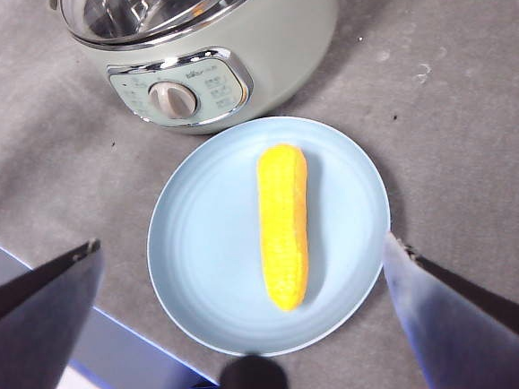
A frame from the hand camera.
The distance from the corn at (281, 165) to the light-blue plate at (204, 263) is 107 mm.
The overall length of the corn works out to 129 mm.
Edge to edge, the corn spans 35 mm.
